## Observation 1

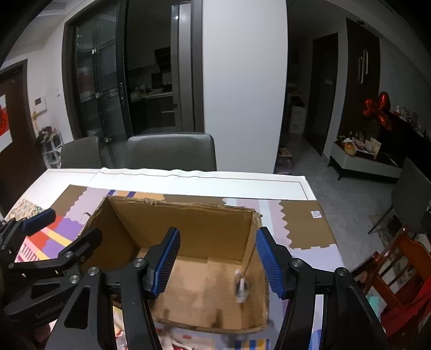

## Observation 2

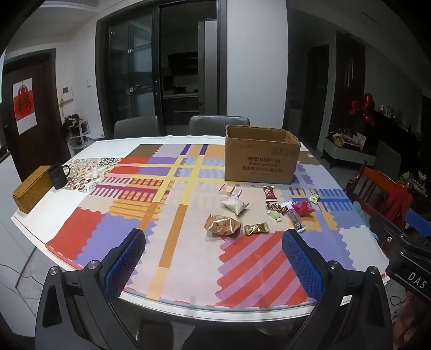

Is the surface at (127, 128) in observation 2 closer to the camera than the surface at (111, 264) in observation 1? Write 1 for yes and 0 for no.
0
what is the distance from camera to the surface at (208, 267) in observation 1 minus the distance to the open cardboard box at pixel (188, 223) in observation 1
44mm
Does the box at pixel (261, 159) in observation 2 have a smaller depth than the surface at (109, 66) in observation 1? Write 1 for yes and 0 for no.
1
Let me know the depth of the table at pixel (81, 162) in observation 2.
720mm
